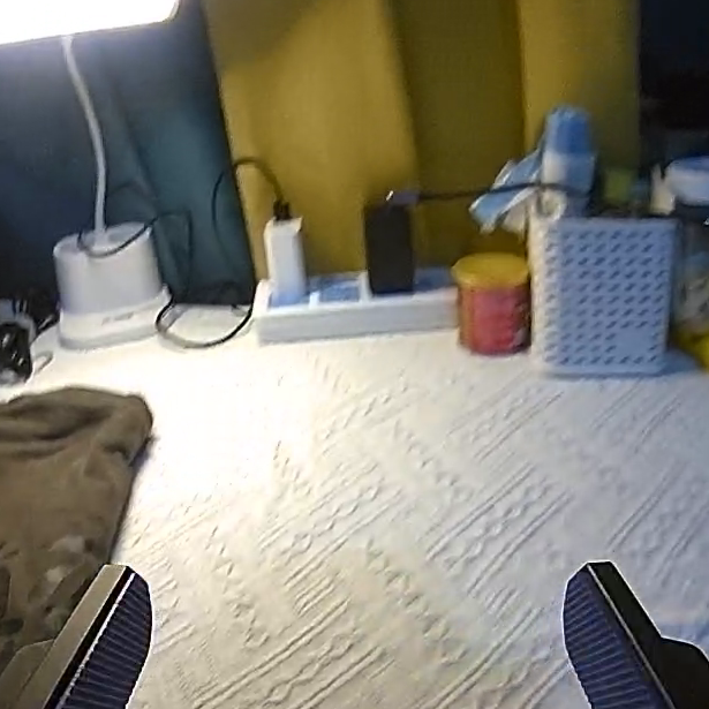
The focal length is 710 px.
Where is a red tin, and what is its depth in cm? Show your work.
Pixel: (493, 302)
Edge pixels: (489, 251), (494, 356)
Apparent span = √((494 − 489)² + (356 − 251)²) = 105 px
True span ≈ 8.0 cm
Depth = focal length × true span / apparent span = 710 × 8.0 / 105 = 54.1 cm
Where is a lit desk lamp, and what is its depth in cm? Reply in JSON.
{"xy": [73, 6], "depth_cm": 38.9}
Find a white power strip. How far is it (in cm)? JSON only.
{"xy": [355, 311], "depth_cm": 55.5}
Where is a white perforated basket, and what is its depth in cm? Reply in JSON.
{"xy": [603, 306], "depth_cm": 45.5}
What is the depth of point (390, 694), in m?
0.28
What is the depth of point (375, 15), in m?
0.46
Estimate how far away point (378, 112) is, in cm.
51.1
